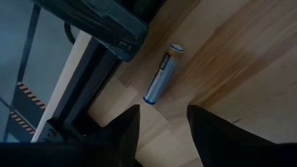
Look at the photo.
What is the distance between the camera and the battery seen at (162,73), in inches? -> 3.7 in
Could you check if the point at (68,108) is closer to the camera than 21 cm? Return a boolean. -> true
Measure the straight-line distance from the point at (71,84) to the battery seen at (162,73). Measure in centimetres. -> 6.6 cm
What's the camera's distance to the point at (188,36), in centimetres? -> 8.9 cm
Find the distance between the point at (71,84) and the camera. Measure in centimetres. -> 10.9 cm
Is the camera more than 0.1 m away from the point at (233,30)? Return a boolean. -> false
